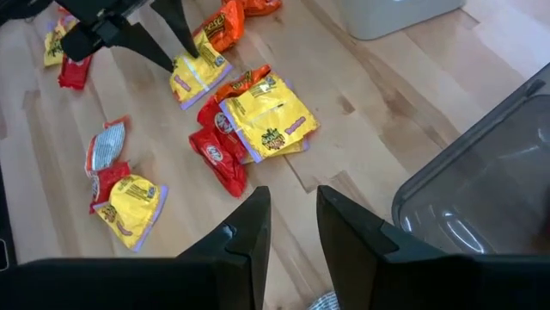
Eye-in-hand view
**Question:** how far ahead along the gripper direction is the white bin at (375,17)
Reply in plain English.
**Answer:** Along the tool axis, the white bin sits beyond the tool tip by 0.235 meters.

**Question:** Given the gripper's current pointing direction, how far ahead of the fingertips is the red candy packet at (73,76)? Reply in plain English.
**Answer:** Ignoring sideways offset, the red candy packet at (73,76) is ahead of the fingertips along the approach axis by 0.310 meters.

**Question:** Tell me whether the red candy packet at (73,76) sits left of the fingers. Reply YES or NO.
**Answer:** YES

